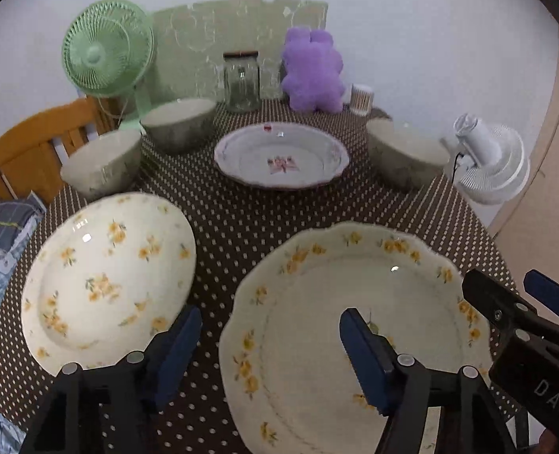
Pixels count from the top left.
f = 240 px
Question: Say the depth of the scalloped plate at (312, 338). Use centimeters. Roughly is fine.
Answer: approximately 16 cm

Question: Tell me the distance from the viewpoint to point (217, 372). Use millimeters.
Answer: approximately 147 mm

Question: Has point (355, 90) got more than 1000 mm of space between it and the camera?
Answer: no

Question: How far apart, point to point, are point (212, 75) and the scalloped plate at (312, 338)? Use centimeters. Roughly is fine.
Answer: approximately 59 cm

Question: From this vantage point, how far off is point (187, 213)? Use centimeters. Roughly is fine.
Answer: approximately 26 cm

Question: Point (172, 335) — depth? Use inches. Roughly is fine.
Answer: approximately 3 in

